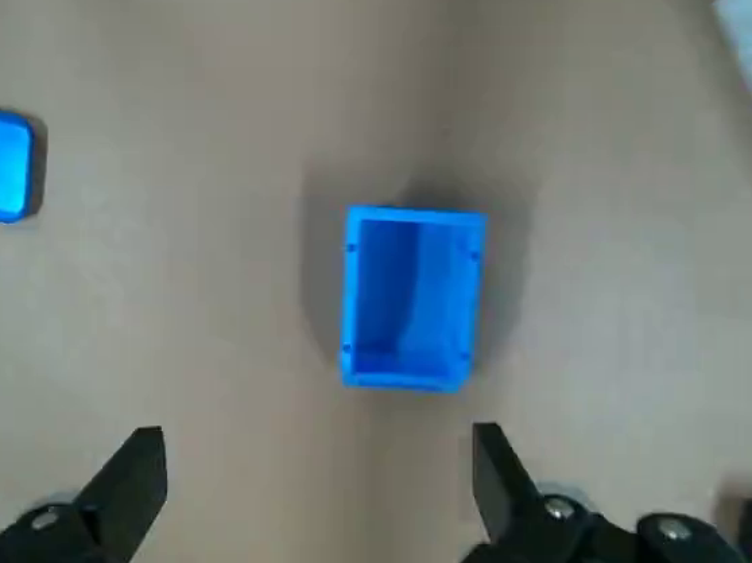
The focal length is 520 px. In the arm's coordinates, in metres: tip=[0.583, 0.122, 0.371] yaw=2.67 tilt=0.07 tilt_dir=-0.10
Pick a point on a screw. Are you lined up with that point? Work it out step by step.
Screw: at (675, 531)
Where the gripper would land: (369, 248)
Offset right in the image ≈ 0.068 m
Offset up in the image ≈ 0.014 m (measured in the arm's xy plane; from this camera angle, the point appears below the landing spot)
Image right, in the arm's axes = (cos(yaw), sin(yaw)) = (cos(2.67), sin(2.67)) = (-0.891, 0.454)
Image up, in the arm's axes = (-sin(yaw), cos(yaw)) = (-0.454, -0.891)
Move = offset right × image right + offset up × image up = 0.068 × (-0.891, 0.454) + 0.014 × (-0.454, -0.891) = (-0.067, 0.018) m
Goal = tip + move = (0.583, 0.122) + (-0.067, 0.018) = (0.516, 0.140) m
Length of the move = √((-0.067)² + 0.018²) = 0.069 m
Lined up (within 0.02 m)? 0.069 ≥ 0.02, so no
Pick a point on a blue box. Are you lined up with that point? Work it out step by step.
Blue box: at (411, 261)
Where the gripper would land: (369, 248)
Offset right in the image ≈ 0.041 m
Offset up in the image ≈ -0.014 m
Image right, in the arm's axes = (cos(yaw), sin(yaw)) = (cos(2.67), sin(2.67)) = (-0.891, 0.454)
Image up, in the arm's axes = (-sin(yaw), cos(yaw)) = (-0.454, -0.891)
Move = offset right × image right + offset up × image up = 0.041 × (-0.891, 0.454) + (-0.014) × (-0.454, -0.891) = (-0.030, 0.031) m
Goal = tip + move = (0.583, 0.122) + (-0.030, 0.031) = (0.553, 0.153) m
Length of the move = √((-0.030)² + 0.031²) = 0.043 m
Lined up (within 0.02 m)? 0.043 ≥ 0.02, so no
